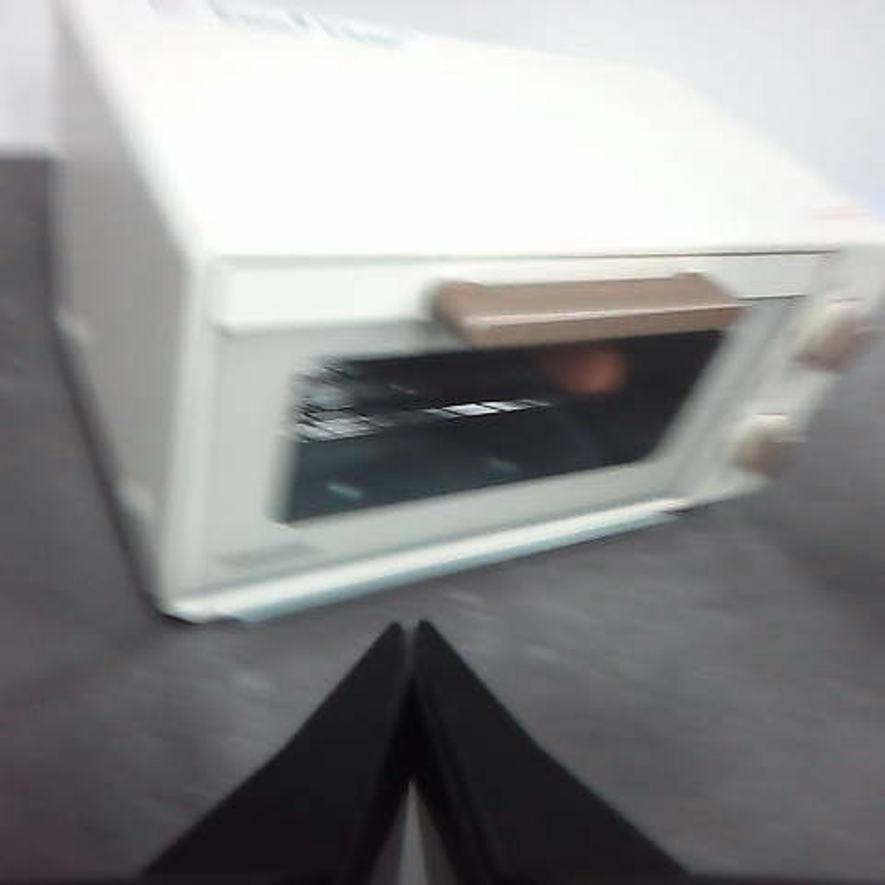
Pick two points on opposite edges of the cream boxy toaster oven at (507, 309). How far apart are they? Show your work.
Physical span ~ 42.9 cm
Edge pixels: (58, 309), (876, 309)
Span in the image = 876 - 58 = 818 px
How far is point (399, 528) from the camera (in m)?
0.390
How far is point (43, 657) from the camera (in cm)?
35.4
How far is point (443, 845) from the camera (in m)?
0.094
